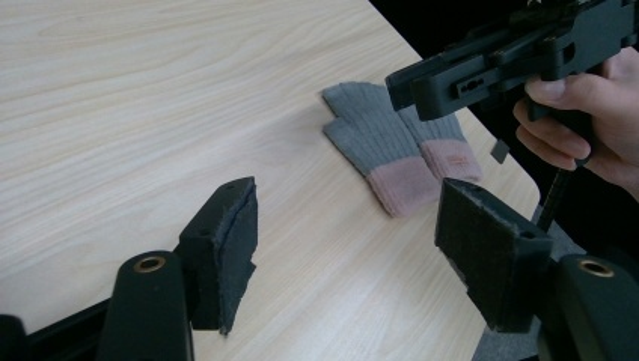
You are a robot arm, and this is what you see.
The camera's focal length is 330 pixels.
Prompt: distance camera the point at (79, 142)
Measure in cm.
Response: 22.2 cm.

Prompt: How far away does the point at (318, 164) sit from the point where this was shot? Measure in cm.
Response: 30.4 cm.

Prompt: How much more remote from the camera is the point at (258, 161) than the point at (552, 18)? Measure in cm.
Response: 9.4 cm.

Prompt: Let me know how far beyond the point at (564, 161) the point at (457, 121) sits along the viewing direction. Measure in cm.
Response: 20.4 cm.

